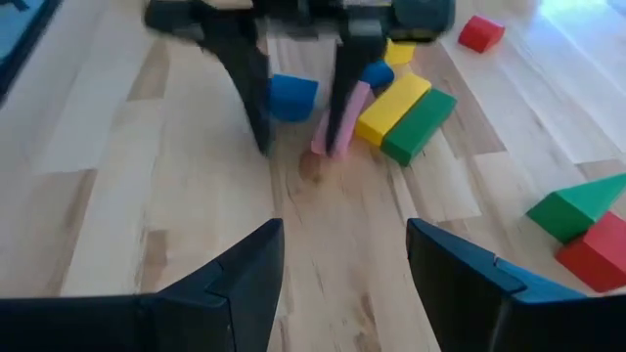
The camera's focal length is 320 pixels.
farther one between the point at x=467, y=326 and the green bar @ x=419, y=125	the green bar @ x=419, y=125
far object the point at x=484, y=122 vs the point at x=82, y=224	the point at x=484, y=122
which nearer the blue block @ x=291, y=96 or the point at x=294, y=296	the point at x=294, y=296
